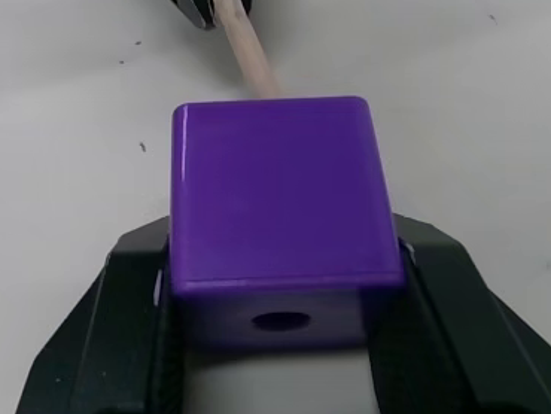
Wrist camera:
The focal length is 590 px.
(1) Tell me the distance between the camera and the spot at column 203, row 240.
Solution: about 0.072 m
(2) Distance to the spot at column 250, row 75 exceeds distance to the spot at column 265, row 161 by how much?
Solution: about 0.035 m
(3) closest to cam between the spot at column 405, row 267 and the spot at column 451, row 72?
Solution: the spot at column 405, row 267
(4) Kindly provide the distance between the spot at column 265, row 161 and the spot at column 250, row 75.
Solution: about 0.040 m
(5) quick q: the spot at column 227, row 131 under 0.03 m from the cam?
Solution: nope
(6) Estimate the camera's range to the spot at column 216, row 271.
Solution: about 0.071 m
